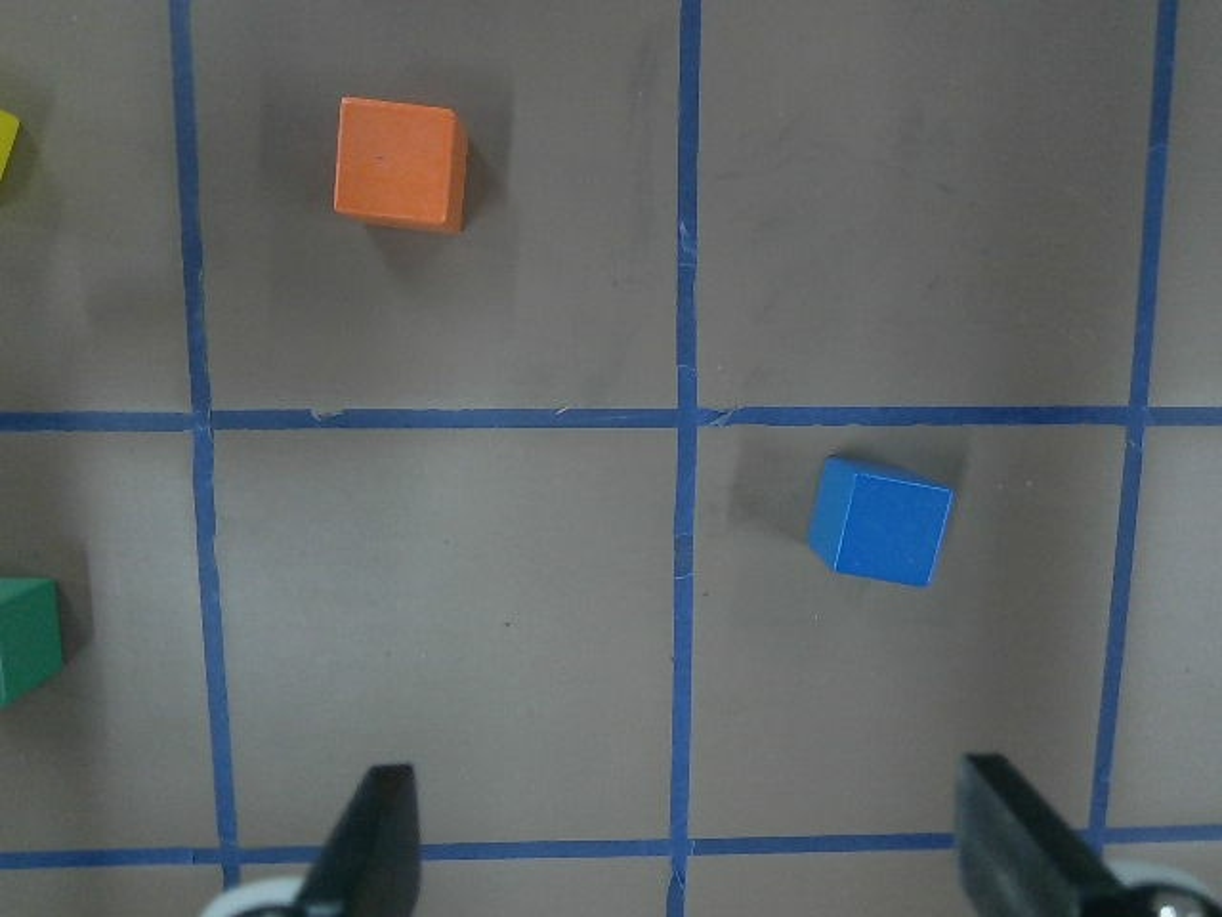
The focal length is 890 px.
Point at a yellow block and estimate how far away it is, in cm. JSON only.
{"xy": [10, 123], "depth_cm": 41.3}
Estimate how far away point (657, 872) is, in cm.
49.3
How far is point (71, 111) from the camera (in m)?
0.42
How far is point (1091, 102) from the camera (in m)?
0.44
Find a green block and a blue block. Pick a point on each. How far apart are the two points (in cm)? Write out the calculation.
Green block: at (31, 650), depth ≈ 43.5 cm
Blue block: at (881, 516), depth ≈ 41.8 cm
Difference in the image plane ≈ 41.8 cm
Depth difference = 43.5 − 41.8 = 1.7 cm
Distance = √(difference in the image plane² + depth difference²) = √(41.8² + 1.7²) = 41.8 cm
